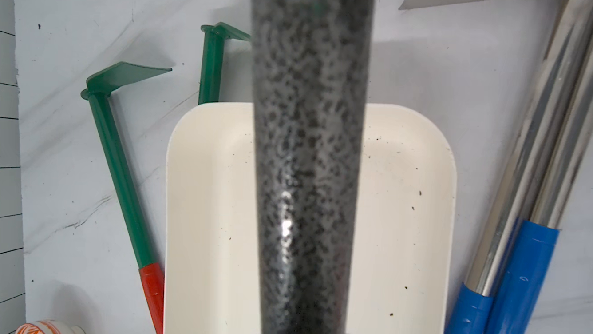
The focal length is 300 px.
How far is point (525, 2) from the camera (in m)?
0.249
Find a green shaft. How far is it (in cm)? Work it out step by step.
Pixel: (108, 133)
Edges: (96, 92), (149, 264)
Size in pixels = sqrt((149 - 96)**2 + (264 - 92)**2) = 180 px
Actual size ~ 22.4 cm
Depth = focal length * actual size / size in pixels = 300 * 22.4 / 180 = 37.3 cm
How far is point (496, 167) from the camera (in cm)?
26.3
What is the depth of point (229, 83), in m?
0.349
